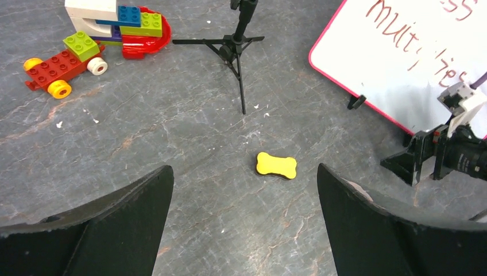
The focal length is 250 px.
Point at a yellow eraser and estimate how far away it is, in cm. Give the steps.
Position in the image: (273, 165)
Endpoints: (257, 162), (296, 168)
Apparent size = sqrt((296 - 257)^2 + (168 - 162)^2) = 39 px
True size ≈ 7.0 cm
Depth = focal length * true size / apparent size = 250 * 7.0 / 39 = 44.9 cm
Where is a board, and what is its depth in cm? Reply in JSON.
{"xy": [398, 48], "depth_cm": 49.1}
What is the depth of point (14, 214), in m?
0.312
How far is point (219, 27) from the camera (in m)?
0.502
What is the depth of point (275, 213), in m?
0.413
